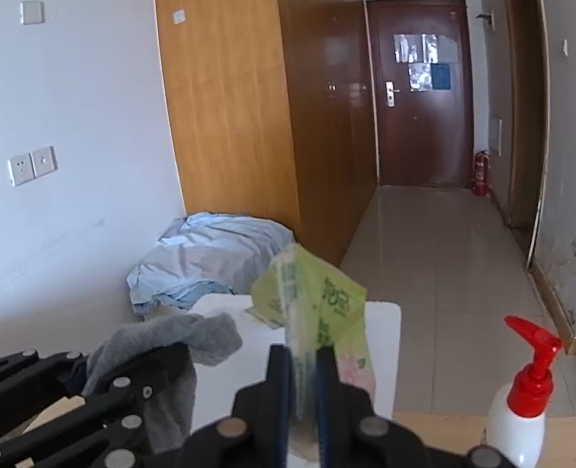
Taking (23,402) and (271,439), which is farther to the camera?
(23,402)

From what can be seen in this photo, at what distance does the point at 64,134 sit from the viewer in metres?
1.048

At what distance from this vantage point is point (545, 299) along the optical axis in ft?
5.121

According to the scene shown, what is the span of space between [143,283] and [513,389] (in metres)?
1.309

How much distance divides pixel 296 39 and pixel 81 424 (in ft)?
5.262

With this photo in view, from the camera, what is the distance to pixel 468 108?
317.9cm

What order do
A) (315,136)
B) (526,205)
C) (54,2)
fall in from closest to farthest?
1. (54,2)
2. (315,136)
3. (526,205)

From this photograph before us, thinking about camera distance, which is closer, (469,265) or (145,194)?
(145,194)

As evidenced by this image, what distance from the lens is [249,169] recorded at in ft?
5.033

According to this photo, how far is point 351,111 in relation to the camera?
8.113 ft

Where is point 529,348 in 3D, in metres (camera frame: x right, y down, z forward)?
(1.071, 0.493, 1.309)

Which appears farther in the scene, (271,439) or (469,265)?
(469,265)

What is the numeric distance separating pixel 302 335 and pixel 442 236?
2.605m

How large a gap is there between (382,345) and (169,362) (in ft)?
0.471

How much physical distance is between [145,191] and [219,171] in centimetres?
33.8

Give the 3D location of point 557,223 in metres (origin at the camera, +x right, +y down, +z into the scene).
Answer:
(1.364, -0.081, 1.496)

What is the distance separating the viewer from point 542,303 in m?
1.576

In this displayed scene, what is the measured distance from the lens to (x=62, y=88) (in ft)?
3.314

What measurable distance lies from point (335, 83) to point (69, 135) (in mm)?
1529

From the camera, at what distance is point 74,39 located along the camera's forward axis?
1.008m

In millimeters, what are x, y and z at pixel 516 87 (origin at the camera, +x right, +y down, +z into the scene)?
(1593, -1074, 2071)

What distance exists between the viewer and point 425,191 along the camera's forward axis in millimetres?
3493

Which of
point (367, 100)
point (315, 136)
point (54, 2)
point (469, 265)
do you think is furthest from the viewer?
point (367, 100)
